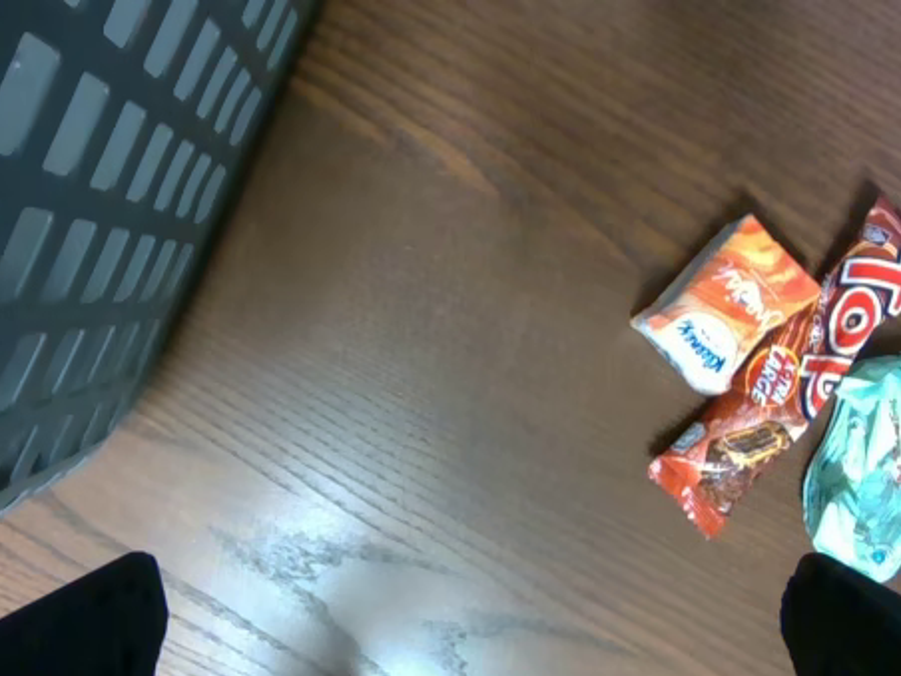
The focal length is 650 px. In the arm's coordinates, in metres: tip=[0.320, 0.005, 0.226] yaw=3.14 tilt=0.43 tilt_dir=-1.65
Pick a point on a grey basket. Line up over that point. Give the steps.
Grey basket: at (42, 122)
Going straight down, the gripper lands at: (452, 412)
Error right in the picture ≈ -0.097 m
Error up in the picture ≈ 0.087 m
Picture right, in the arm's axes = (cos(yaw), sin(yaw)) = (cos(3.14), sin(3.14)) = (-1.000, 0.002)
Picture up, in the arm's axes = (-sin(yaw), cos(yaw)) = (-0.002, -1.000)
Move = error right × picture right + error up × picture up = -0.097 × (-1.000, 0.002) + 0.087 × (-0.002, -1.000) = (0.097, -0.087) m
New position = tip + move = (0.320, 0.005) + (0.097, -0.087) = (0.417, -0.082) m
Length of the move = √(0.097² + (-0.087)²) = 0.130 m
Lined up to begin with (within 0.02 m)? 0.130 ≥ 0.02, so no
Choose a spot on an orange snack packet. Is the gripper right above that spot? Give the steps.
Orange snack packet: at (742, 288)
Going straight down, the gripper lands at: (452, 412)
Error right in the picture ≈ 0.133 m
Error up in the picture ≈ 0.063 m
Picture right, in the arm's axes = (cos(yaw), sin(yaw)) = (cos(3.14), sin(3.14)) = (-1.000, 0.002)
Picture up, in the arm's axes = (-sin(yaw), cos(yaw)) = (-0.002, -1.000)
Move = error right × picture right + error up × picture up = 0.133 × (-1.000, 0.002) + 0.063 × (-0.002, -1.000) = (-0.133, -0.063) m
New position = tip + move = (0.320, 0.005) + (-0.133, -0.063) = (0.187, -0.058) m
Length of the move = √((-0.133)² + (-0.063)²) = 0.147 m
Lined up (within 0.02 m)? 0.147 ≥ 0.02, so no
